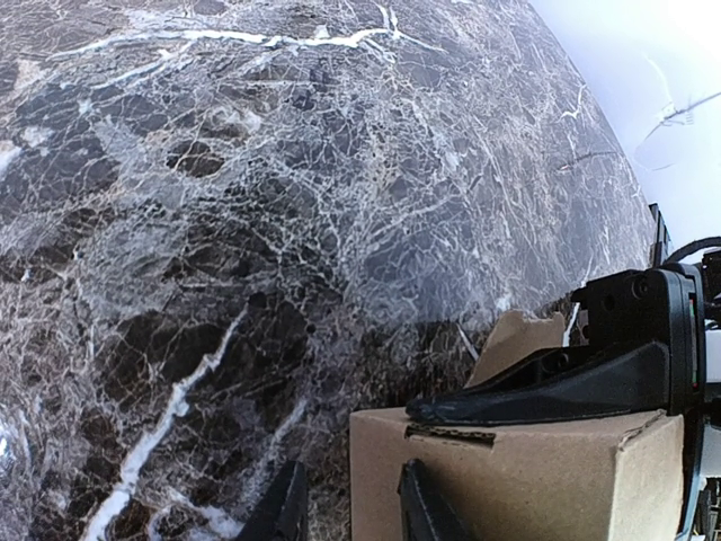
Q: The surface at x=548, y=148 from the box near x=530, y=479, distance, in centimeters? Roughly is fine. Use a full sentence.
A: From the surface at x=548, y=148 to the box near x=530, y=479 it is 28cm.
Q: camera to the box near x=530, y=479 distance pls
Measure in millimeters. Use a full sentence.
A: The box near x=530, y=479 appears at a camera distance of 66mm.
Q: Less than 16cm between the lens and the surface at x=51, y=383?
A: yes
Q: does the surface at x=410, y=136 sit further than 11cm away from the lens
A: yes
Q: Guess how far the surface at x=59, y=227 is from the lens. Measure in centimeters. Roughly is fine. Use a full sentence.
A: The surface at x=59, y=227 is at a depth of 9cm.
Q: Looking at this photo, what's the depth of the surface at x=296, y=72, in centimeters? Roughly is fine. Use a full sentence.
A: From where the picture was taken, the surface at x=296, y=72 is about 16cm away.
